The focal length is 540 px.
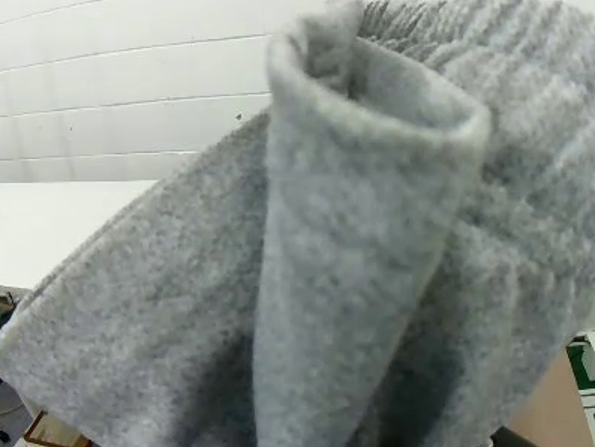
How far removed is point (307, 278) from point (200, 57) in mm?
1690

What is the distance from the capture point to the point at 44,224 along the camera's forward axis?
50.45 inches

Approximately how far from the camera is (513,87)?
71mm

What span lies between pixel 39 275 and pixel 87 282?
1103 millimetres

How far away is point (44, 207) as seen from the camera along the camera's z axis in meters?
1.383

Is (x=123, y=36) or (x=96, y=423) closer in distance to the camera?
(x=96, y=423)

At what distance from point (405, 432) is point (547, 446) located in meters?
0.612

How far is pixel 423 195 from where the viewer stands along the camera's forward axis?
59 millimetres

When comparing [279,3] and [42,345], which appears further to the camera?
[279,3]

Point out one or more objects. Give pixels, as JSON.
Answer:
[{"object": "grey jersey", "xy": [415, 282]}]

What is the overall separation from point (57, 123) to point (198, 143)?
551 mm

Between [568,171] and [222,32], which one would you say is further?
[222,32]

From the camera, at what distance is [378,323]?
0.217 feet

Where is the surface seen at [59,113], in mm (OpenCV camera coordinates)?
(-855, -388, 1789)

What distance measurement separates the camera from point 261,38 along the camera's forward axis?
5.224ft

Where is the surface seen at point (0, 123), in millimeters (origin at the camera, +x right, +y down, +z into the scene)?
(-1141, -373, 1847)

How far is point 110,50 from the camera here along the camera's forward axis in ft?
5.471

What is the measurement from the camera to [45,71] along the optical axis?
1731mm
